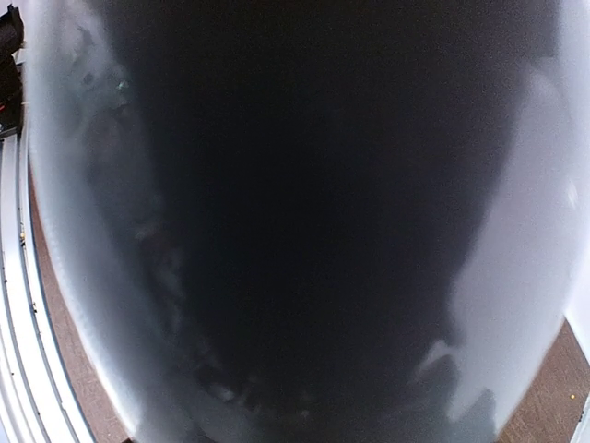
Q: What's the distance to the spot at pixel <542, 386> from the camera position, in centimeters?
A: Its depth is about 34.6 centimeters.
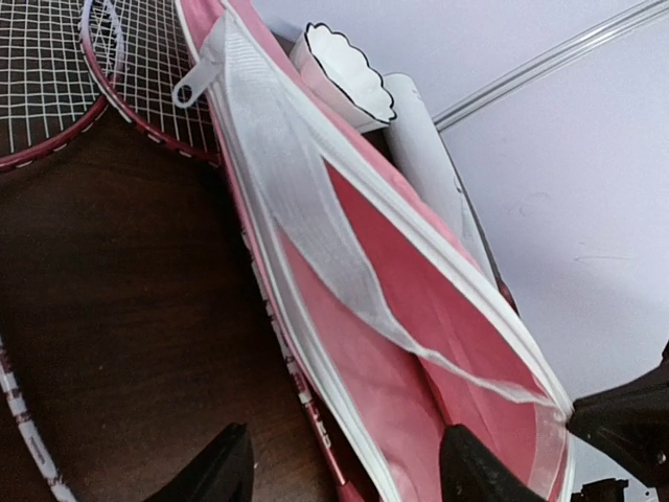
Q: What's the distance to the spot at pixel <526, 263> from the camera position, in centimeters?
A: Its depth is about 64.3 centimeters.
